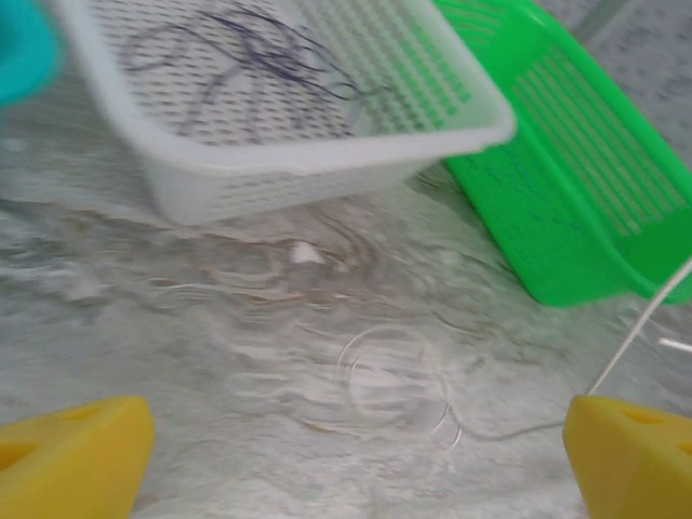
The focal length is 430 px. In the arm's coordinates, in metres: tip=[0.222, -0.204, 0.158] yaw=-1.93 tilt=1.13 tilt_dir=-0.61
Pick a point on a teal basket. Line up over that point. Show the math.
Teal basket: pixel (27, 37)
Where the gripper would land: (214, 493)
Offset right in the image: about -0.114 m
Offset up in the image: about 0.125 m
Image right, in the arm's axes = (cos(yaw), sin(yaw)) = (cos(-1.93), sin(-1.93)) = (-0.352, -0.936)
Image up, in the arm's axes = (-sin(yaw), cos(yaw)) = (0.936, -0.352)
Move = offset right * image right + offset up * image up = -0.114 * (-0.352, -0.936) + 0.125 * (0.936, -0.352) = (0.157, 0.063) m
New position = tip + move = (0.222, -0.204) + (0.157, 0.063) = (0.379, -0.141) m
Length of the move = sqrt(0.157^2 + 0.063^2) = 0.169 m
Already lined up (within 0.02 m)? 0.169 >= 0.02, so no
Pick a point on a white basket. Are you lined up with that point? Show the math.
White basket: pixel (249, 112)
Where the gripper would land: (214, 493)
Offset right in the image: about -0.026 m (measured in the arm's xy plane; from this camera angle, the point appears right of the landing spot)
Offset up in the image: about 0.255 m
Image right, in the arm's axes = (cos(yaw), sin(yaw)) = (cos(-1.93), sin(-1.93)) = (-0.352, -0.936)
Image up, in the arm's axes = (-sin(yaw), cos(yaw)) = (0.936, -0.352)
Move = offset right * image right + offset up * image up = -0.026 * (-0.352, -0.936) + 0.255 * (0.936, -0.352) = (0.248, -0.065) m
New position = tip + move = (0.222, -0.204) + (0.248, -0.065) = (0.470, -0.269) m
Length of the move = sqrt(0.248^2 + (-0.065)^2) = 0.256 m
Lined up (within 0.02 m)? 0.256 >= 0.02, so no
